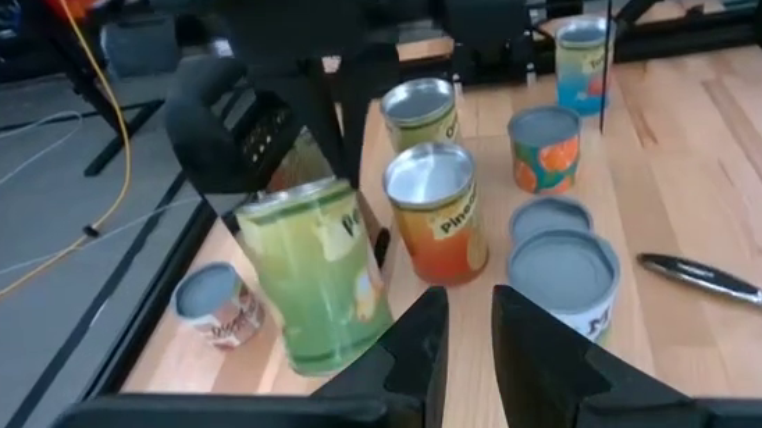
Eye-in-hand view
[request] The pale-blue-topped can seen at (583, 38): how long? No need to be exact. Write numbers in words.
[reply] five inches
[request] Please, the length of the orange can seen at (428, 175)? No need to be exact. Write numbers in words.
[reply] four inches
[request] Hey, how wide's the pale-blue-topped can seen at (583, 38)? No need to be exact. Write numbers in words.
[reply] two inches
[request] In the real world, how wide is the orange can seen at (428, 175)? No need to be exact. Write numbers in words.
[reply] two inches
[request] What is the true 3D distance from the orange can seen at (428, 175) to the pale-blue-topped can seen at (583, 38)? No need to be exact. Write numbers in words.
[reply] twelve inches
[request] Which lies at a shorter distance from the camera: the green can seen at (305, 239) or the orange can seen at (428, 175)?
[reply] the green can
[request] Estimate depth: the pale-blue-topped can seen at (583, 38). No need to be exact. Write numbers in words.
[reply] twenty inches
